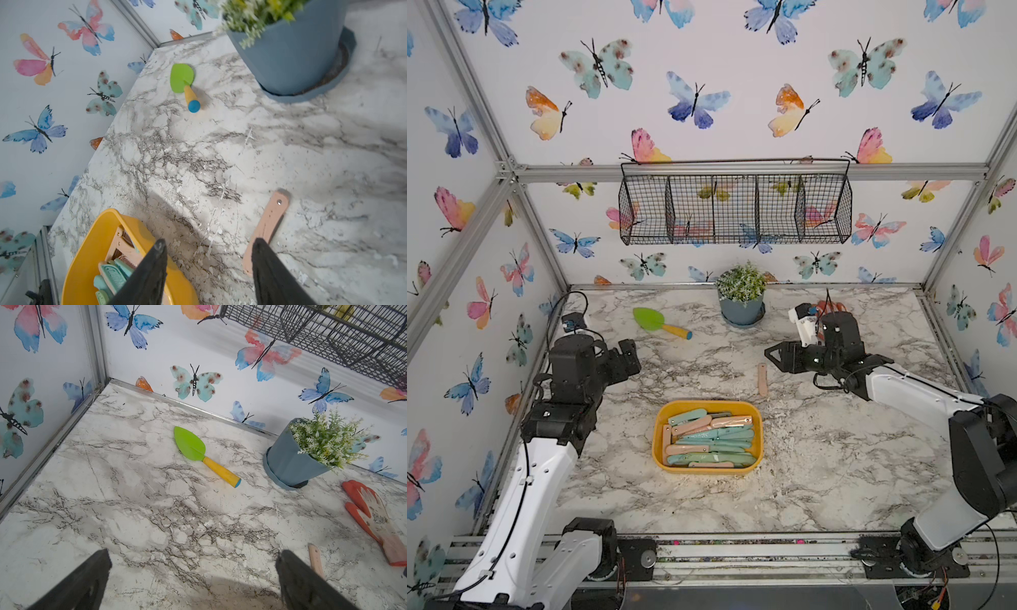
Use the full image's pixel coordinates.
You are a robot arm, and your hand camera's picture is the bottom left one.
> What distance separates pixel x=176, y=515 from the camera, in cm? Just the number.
34.6
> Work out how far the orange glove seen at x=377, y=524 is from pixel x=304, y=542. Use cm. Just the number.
25.5
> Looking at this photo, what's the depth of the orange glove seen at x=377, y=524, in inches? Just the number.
19.7
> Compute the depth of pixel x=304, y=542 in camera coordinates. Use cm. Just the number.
41.0
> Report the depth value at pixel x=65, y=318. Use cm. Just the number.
34.4
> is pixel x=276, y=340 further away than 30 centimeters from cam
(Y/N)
Y
